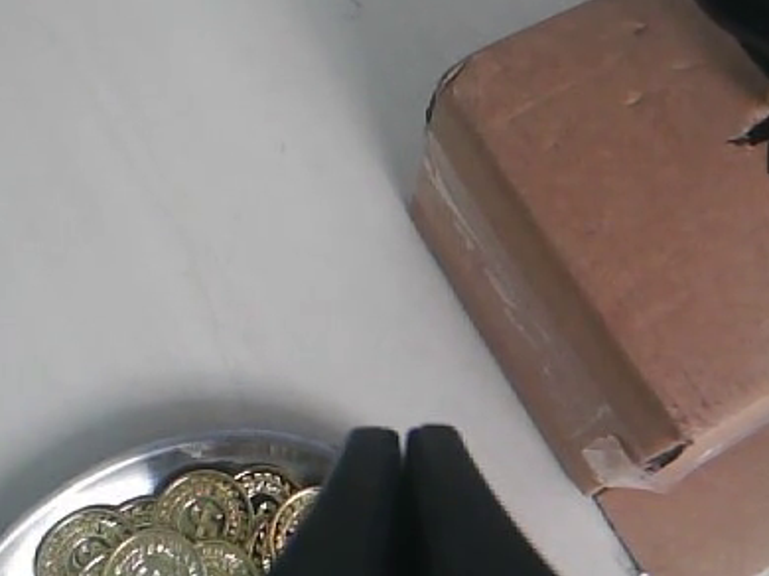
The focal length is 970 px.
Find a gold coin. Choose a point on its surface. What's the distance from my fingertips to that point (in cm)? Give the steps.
Where the fingertips would meet: pixel (403, 503), depth ≈ 12.0 cm
Gold coin: pixel (204, 504), depth ≈ 33.8 cm
Ahead = object depth - fingertip depth = 33.8 - 12.0 = 21.8 cm
Right of the fingertips ≈ -6.6 cm
Down from the fingertips ≈ 6.1 cm
Total distance = sqrt(ahead^2 + right^2 + down^2) = sqrt(21.8^2 + (-6.6)^2 + 6.1^2) = 23.6 cm
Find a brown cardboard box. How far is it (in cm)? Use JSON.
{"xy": [663, 302], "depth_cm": 27.9}
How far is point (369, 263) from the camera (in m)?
0.389
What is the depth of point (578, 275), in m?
0.281
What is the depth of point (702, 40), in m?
0.320
